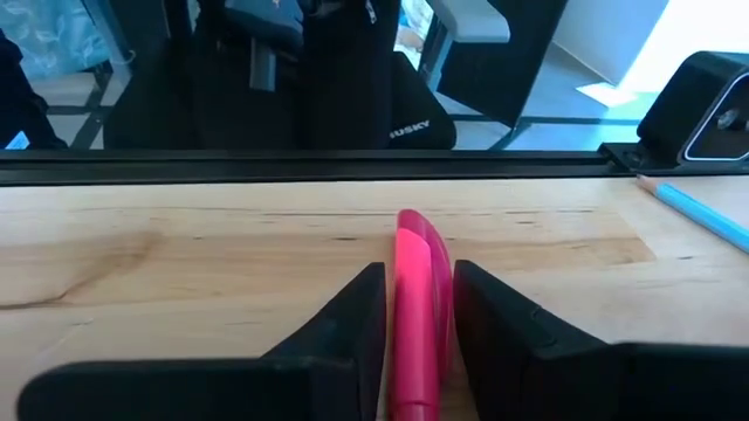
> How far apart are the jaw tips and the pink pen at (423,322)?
1.7 centimeters.
